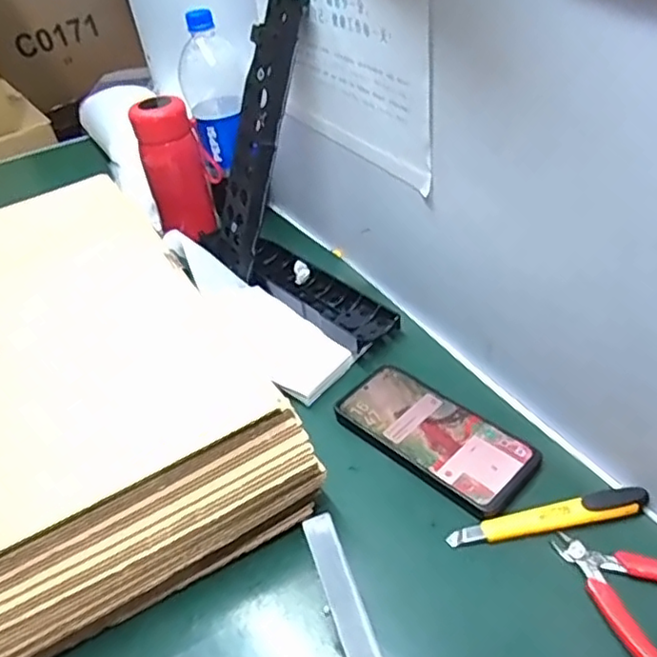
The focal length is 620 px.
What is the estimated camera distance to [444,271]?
567mm

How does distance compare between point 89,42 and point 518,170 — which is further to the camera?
point 89,42

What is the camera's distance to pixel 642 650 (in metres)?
0.39

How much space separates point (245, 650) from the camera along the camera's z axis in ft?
1.34

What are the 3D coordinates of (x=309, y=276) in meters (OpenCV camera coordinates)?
(-0.021, -0.058, 0.697)

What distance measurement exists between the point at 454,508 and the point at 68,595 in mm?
275

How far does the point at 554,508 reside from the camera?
1.493 feet

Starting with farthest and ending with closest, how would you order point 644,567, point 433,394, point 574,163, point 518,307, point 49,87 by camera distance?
1. point 49,87
2. point 433,394
3. point 518,307
4. point 644,567
5. point 574,163

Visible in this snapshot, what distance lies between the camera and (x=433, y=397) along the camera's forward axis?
21.59 inches

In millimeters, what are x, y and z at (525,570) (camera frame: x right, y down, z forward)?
(137, 168, 434)

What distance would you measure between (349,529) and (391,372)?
15.5cm

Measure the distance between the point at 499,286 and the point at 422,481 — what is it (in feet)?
0.55

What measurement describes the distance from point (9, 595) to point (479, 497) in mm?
325

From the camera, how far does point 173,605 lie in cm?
43.6

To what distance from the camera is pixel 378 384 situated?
0.57m

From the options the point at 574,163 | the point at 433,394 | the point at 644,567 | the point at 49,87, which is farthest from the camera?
the point at 49,87

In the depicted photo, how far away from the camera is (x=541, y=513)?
1.496 ft

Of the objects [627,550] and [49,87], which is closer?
[627,550]

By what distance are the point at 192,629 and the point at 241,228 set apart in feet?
1.31

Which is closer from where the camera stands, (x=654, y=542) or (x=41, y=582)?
(x=41, y=582)

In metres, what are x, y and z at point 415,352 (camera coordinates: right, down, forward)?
(0.085, 0.024, 0.612)

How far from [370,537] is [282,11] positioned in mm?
474

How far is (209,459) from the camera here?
435 millimetres
